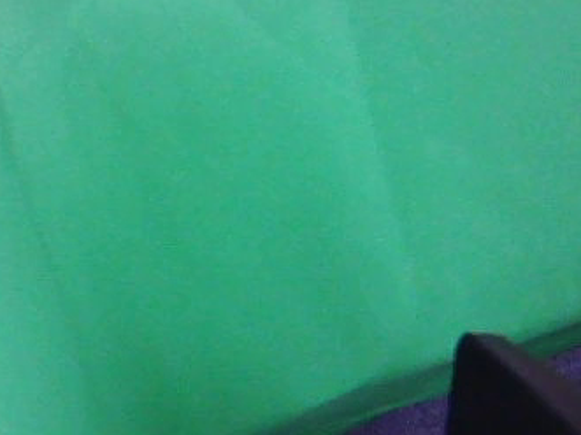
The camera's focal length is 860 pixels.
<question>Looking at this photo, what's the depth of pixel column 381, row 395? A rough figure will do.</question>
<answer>About 14 inches from the camera.</answer>
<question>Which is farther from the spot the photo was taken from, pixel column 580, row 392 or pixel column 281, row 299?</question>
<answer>It would be pixel column 281, row 299.</answer>
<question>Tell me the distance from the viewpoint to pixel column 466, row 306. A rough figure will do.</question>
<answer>It's roughly 14 inches from the lens.</answer>
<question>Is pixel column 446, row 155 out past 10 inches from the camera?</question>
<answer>Yes.</answer>
